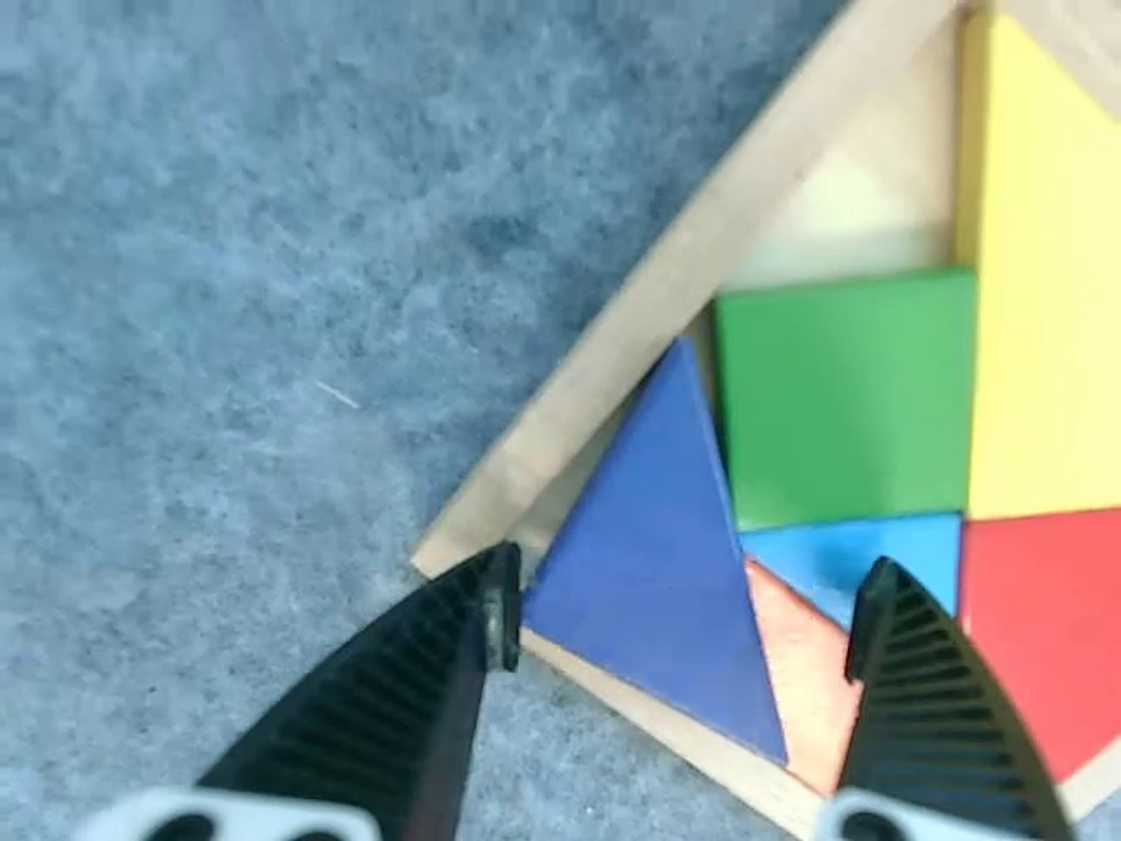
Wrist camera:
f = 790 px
| the green square depth | 113mm |
| grip width for the green square | 35mm |
| the wooden tray at (x=687, y=246) → the green square at (x=841, y=395) length | 31mm |
